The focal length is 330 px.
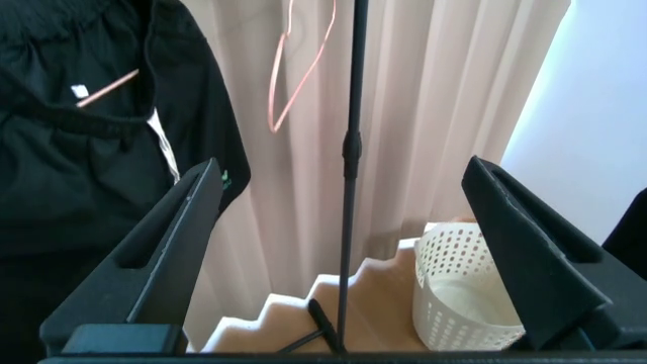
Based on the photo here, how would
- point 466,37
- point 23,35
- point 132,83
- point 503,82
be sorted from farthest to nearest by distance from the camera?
1. point 503,82
2. point 466,37
3. point 132,83
4. point 23,35

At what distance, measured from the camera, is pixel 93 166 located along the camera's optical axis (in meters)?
0.37

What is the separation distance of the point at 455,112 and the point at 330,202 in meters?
0.52

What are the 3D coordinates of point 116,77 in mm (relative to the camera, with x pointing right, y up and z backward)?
(-258, 130, -415)

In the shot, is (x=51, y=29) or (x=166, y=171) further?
(x=166, y=171)

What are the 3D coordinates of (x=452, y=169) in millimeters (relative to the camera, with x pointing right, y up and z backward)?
(518, 45, -1303)

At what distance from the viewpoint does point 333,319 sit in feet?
4.00

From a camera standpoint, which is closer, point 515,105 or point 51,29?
point 51,29

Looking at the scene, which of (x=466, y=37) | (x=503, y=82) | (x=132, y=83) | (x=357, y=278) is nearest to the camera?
(x=132, y=83)

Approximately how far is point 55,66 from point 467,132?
1182 mm

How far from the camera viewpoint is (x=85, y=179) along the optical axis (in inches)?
14.23

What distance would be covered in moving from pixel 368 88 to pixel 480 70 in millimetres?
430

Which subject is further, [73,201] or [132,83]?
[132,83]

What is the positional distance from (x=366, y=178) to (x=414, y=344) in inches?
23.76

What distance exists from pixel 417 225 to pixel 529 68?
0.72 metres

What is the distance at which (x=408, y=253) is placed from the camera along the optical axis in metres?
1.48

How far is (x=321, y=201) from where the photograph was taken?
110.2cm

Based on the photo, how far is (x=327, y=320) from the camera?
1.19 m

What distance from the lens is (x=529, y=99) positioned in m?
1.24

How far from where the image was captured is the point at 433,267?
48.67 inches

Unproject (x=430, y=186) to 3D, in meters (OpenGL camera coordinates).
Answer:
(0.419, -0.023, -1.272)

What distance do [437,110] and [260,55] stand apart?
61.3cm

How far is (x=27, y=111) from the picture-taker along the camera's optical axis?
0.30m
